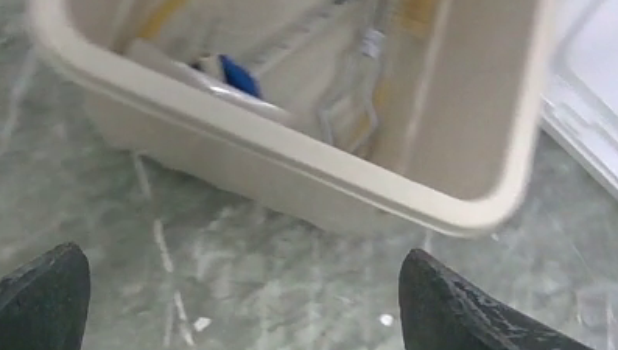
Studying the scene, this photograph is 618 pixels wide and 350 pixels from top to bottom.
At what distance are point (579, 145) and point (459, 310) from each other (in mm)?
414

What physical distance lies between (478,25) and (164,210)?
0.208 metres

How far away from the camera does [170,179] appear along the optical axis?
390 mm

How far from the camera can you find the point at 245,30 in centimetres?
42.8

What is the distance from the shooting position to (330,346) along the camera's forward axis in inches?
15.49

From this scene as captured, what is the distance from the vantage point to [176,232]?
0.382m

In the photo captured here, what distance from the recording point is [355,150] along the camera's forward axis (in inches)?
16.75

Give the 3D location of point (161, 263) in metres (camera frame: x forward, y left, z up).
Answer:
(0.375, 0.084, -0.050)

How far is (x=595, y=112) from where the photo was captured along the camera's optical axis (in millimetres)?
488

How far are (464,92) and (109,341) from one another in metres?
0.233

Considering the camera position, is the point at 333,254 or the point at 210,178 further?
the point at 333,254

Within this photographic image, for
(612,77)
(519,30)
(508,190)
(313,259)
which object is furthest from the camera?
(612,77)

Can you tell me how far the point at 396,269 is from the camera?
1.379 ft

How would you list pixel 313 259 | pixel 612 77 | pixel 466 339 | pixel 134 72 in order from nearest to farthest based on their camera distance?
pixel 466 339 → pixel 134 72 → pixel 313 259 → pixel 612 77

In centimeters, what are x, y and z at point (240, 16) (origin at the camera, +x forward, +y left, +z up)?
(43.0, 4.4, 10.2)

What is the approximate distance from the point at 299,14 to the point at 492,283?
21.5 cm

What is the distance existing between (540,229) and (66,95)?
12.58 inches

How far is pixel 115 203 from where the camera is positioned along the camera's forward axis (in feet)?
1.232

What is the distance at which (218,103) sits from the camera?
0.252 m

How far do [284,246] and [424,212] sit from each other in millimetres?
146

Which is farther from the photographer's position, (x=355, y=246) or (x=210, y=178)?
(x=355, y=246)

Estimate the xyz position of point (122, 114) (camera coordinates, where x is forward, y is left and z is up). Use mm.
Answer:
(311, 88, 28)

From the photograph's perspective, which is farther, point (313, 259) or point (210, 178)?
point (313, 259)
